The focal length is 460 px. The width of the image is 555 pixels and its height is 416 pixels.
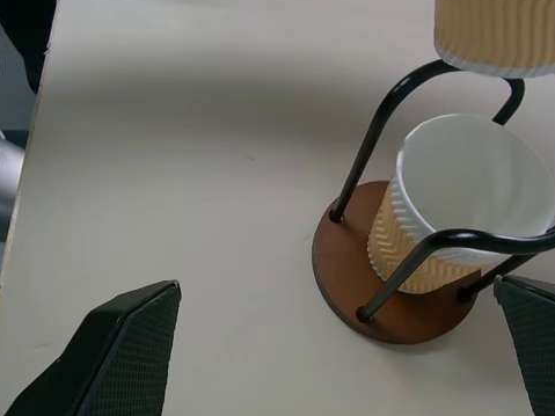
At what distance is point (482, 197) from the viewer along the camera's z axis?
22.8cm

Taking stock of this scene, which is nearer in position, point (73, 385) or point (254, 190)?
point (73, 385)

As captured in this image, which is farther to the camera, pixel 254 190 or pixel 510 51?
pixel 254 190

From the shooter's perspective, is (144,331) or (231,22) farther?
(231,22)

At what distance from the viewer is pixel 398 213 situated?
8.11 inches

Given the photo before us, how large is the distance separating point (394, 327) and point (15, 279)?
0.687ft

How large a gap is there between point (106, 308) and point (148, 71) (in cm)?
27.0

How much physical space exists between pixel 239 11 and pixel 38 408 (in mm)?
344

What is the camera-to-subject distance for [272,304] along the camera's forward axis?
0.850 feet

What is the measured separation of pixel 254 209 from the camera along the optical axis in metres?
0.28

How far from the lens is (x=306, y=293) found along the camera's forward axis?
0.26 meters

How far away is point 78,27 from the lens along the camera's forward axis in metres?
0.33

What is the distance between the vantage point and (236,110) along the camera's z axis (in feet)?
1.02

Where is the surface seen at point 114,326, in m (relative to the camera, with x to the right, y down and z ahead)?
(-0.026, 0.019, 0.073)

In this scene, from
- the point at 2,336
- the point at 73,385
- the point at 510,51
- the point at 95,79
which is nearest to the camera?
the point at 73,385

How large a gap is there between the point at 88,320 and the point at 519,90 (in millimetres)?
196

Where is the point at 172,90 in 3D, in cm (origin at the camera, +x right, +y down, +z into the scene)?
(-7.1, -7.8, 31.4)

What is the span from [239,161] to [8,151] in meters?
0.25

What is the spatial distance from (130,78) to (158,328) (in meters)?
0.27

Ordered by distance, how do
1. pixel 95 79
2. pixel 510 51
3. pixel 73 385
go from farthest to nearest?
pixel 95 79 → pixel 510 51 → pixel 73 385

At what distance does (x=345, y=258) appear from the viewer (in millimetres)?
268

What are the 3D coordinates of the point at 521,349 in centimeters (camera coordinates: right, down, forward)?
(5.0, 2.9, 9.1)

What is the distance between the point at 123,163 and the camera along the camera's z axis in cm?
28.6
